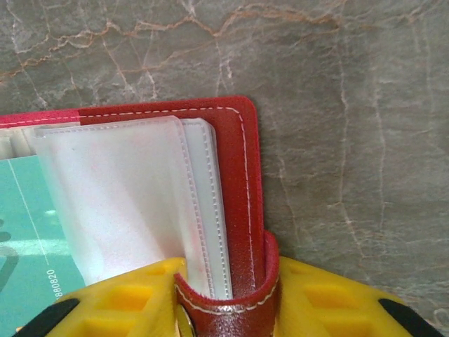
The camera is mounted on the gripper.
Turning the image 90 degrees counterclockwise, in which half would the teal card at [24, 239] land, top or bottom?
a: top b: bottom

b

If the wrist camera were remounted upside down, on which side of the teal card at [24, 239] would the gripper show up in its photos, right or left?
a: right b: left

b

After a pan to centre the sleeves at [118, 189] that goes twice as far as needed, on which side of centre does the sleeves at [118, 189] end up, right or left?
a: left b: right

b

